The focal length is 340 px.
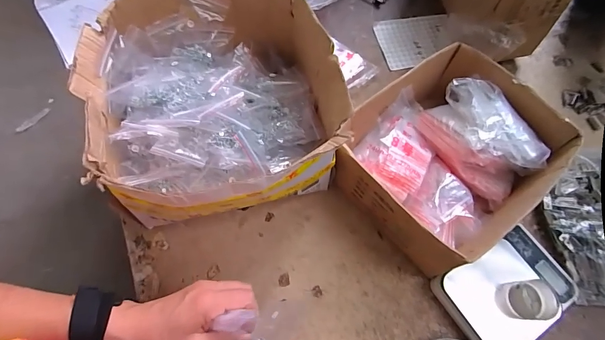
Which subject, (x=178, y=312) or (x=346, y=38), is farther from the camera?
(x=346, y=38)

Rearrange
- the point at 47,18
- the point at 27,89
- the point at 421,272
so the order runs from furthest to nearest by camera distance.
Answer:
the point at 27,89
the point at 47,18
the point at 421,272

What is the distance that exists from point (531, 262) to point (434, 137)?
25.6 centimetres

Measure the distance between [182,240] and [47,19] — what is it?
1.969 feet

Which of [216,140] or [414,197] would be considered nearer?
[216,140]

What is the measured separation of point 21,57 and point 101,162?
228.2 cm

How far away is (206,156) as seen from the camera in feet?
1.620

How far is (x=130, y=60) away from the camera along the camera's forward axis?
0.506 m

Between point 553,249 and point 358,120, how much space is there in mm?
398

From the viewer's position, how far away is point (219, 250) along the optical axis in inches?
22.38

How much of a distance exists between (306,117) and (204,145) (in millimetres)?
172

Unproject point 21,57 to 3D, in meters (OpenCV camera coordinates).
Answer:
(-1.668, -0.668, 2.020)

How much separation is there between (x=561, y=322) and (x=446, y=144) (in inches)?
13.10

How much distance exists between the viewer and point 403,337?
1.704ft

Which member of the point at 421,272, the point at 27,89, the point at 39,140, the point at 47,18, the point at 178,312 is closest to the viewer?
the point at 178,312

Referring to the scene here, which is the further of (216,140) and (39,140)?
(39,140)

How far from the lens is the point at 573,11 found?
0.840 metres

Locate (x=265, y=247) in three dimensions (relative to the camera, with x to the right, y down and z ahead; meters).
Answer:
(-0.062, 0.131, 0.570)

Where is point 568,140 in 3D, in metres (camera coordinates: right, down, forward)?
(0.430, -0.047, 0.550)

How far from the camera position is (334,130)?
429 millimetres

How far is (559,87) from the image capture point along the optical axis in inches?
29.72

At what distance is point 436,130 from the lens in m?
0.605

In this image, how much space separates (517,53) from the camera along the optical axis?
72.2 centimetres
